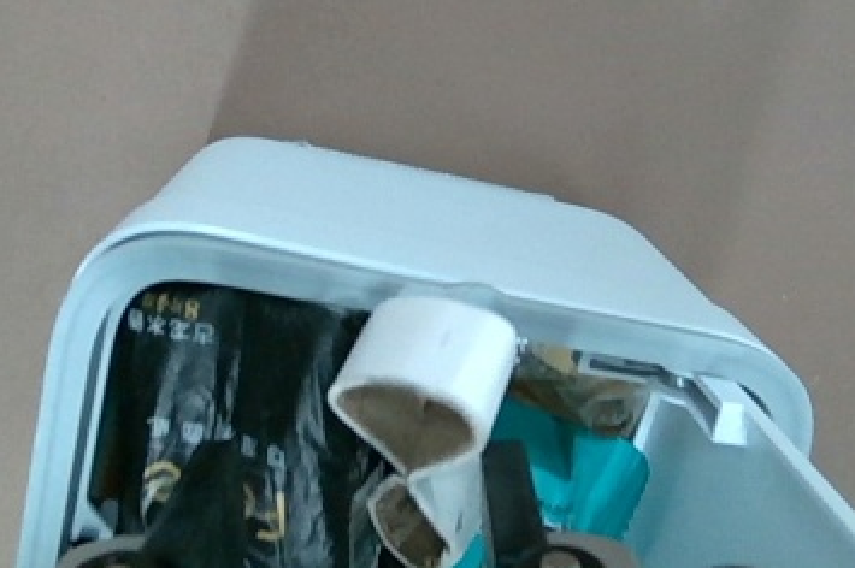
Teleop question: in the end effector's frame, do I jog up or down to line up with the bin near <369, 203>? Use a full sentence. To aim directly at the bin near <369, 203>, the end effector must shift, in its own frame, up.
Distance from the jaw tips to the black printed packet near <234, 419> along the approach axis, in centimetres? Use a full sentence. In the pointing direction, the distance still to close between the jaws and the black printed packet near <234, 419> is 0.9 centimetres.
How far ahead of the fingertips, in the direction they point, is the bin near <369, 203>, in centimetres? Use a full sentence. The approach depth from the fingertips to the bin near <369, 203> is about 6.2 centimetres.
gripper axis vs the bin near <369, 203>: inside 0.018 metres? no
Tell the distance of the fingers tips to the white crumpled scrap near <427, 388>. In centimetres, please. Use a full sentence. The distance separating the white crumpled scrap near <427, 388> from the fingertips is 2.8 centimetres.
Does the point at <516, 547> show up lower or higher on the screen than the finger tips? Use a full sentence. In the image, the point at <516, 547> appears lower than the finger tips.
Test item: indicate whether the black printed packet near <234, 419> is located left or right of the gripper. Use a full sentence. To grasp the black printed packet near <234, 419>, the jaws have to slide left.
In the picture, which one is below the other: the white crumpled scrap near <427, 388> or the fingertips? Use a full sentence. In the picture, the fingertips are below the white crumpled scrap near <427, 388>.
